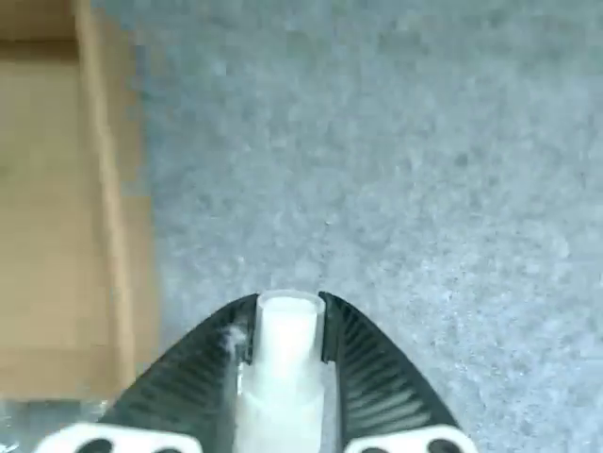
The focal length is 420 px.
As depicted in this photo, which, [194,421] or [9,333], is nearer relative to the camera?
[194,421]

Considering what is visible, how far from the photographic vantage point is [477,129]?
190 millimetres

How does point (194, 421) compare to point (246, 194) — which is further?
point (246, 194)

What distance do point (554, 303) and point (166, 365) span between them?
18.5 centimetres

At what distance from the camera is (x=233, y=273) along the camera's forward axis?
0.20 meters

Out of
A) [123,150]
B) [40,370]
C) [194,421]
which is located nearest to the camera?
[194,421]

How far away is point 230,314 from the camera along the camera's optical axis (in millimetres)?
113

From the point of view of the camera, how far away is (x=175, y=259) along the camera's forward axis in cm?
20.1

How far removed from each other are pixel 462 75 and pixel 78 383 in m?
0.21

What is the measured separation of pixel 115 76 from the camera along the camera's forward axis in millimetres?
164

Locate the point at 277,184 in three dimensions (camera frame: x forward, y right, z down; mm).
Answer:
(195, -16, -19)

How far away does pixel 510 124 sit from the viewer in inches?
7.46

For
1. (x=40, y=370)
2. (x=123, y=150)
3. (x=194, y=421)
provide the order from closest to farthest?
(x=194, y=421)
(x=123, y=150)
(x=40, y=370)

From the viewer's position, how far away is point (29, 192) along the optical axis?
195 mm

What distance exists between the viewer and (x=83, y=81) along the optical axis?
0.18m

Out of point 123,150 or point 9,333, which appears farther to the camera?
point 9,333

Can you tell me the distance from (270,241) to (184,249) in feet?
0.14

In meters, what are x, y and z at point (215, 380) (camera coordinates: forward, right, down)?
(0.088, -0.020, 0.032)

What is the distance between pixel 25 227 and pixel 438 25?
20.7 cm

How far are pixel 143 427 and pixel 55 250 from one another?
159mm

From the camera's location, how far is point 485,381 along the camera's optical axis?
20.9 cm

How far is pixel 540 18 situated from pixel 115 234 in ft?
0.64

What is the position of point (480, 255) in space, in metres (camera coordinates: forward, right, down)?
(0.199, 0.079, 0.013)
